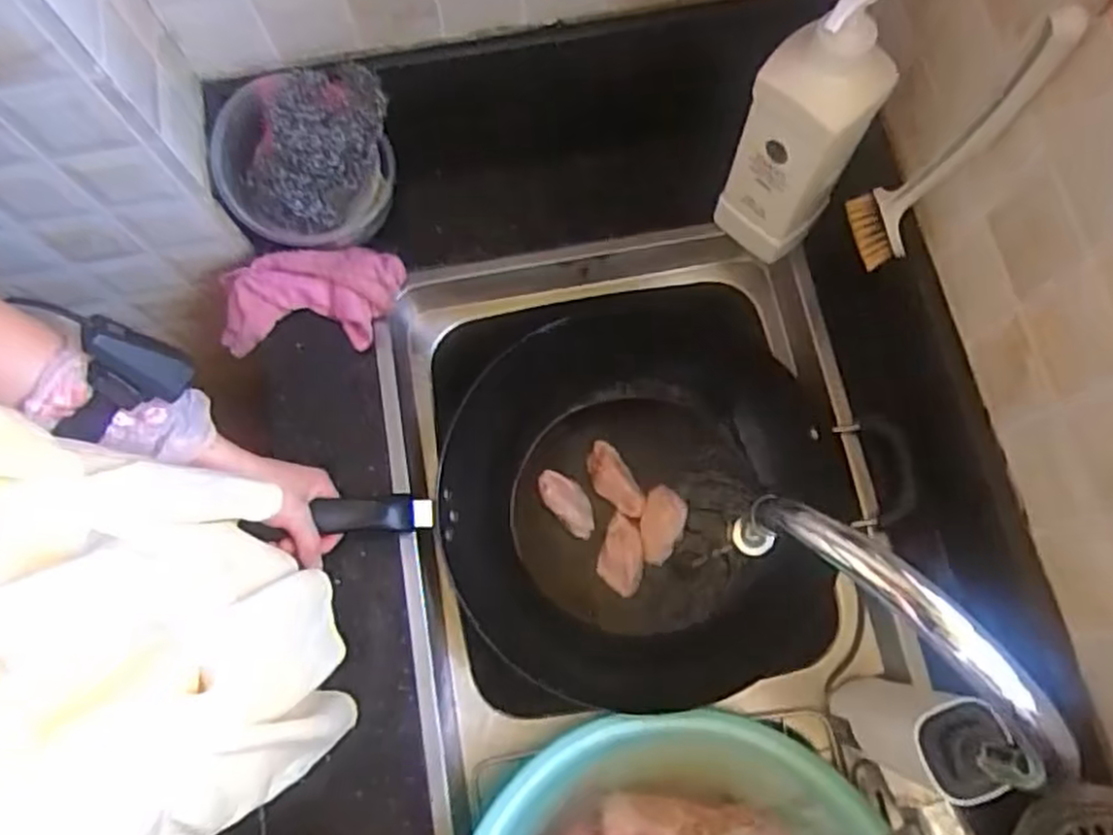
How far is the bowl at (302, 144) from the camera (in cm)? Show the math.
Edges: (209, 154), (394, 154)
Physical size across the line of sight ≈ 16.4 cm
Size in the image = 394 - 209 = 185 px
Focal length ≈ 750 px
Depth = focal length · physical size / size in the image = 750 · 16.4 / 185 = 66.5 cm
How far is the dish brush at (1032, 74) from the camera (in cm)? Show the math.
Edges: (854, 243), (1088, 26)
Physical size across the line of sight ≈ 21.7 cm
Size in the image = √((1088 - 854)² + (243 - 26)²) = 319 px
Depth = focal length · physical size / size in the image = 750 · 21.7 / 319 = 51.0 cm
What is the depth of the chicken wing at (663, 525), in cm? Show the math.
Edges: (672, 489), (650, 564)
Physical size across the line of sight ≈ 7.7 cm
Size in the image = √((672 - 650)² + (564 - 489)²) = 78 px
Depth = focal length · physical size / size in the image = 750 · 7.7 / 78 = 74.0 cm
